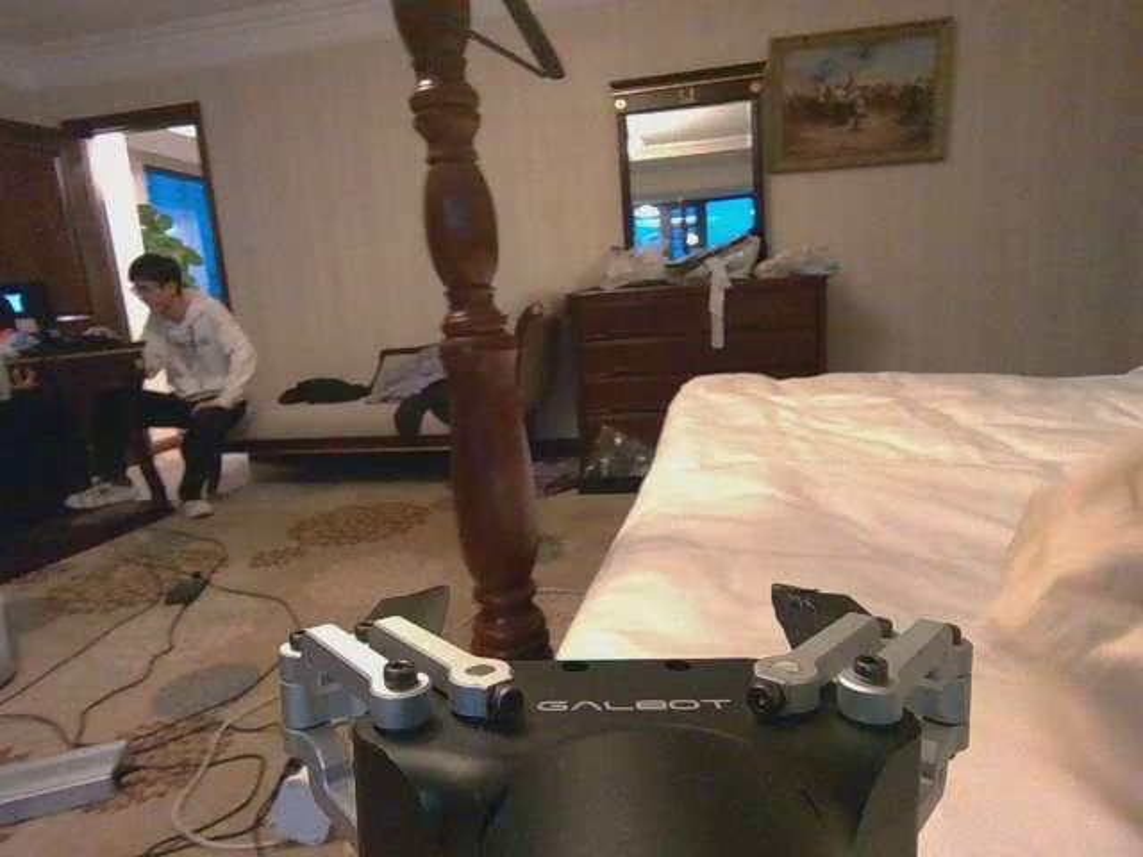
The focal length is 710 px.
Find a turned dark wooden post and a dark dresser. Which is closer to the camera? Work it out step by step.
Turned dark wooden post: pixel (493, 490), depth ≈ 80.5 cm
Dark dresser: pixel (640, 334), depth ≈ 330.9 cm
Comparison: 80.5 < 330.9
Closer: turned dark wooden post
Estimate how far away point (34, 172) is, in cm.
401.8
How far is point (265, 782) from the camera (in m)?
1.345
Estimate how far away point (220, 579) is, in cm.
244.0
